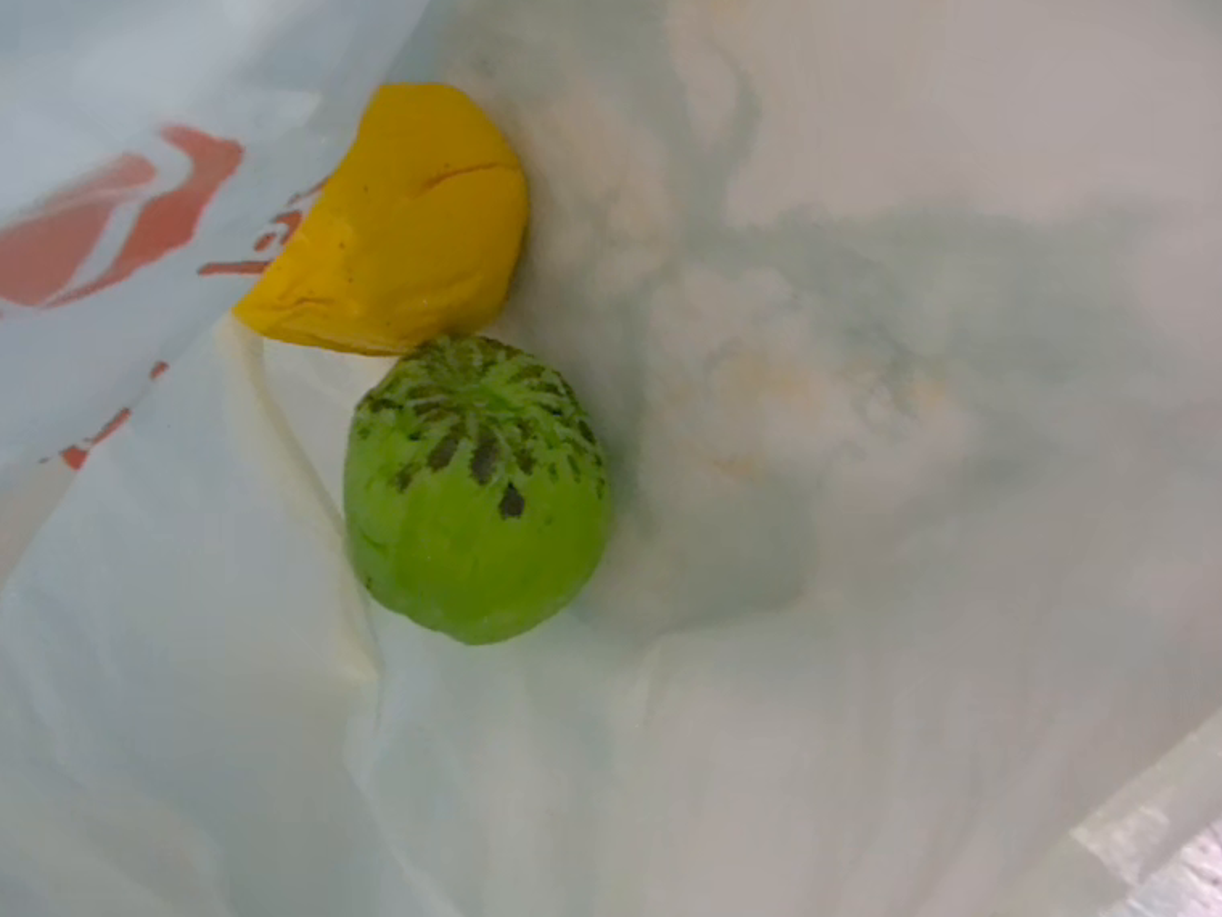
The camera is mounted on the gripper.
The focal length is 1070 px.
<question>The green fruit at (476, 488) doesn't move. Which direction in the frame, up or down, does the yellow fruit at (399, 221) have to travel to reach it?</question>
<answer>Down.</answer>
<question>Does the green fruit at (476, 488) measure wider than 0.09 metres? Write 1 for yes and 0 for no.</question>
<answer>0</answer>
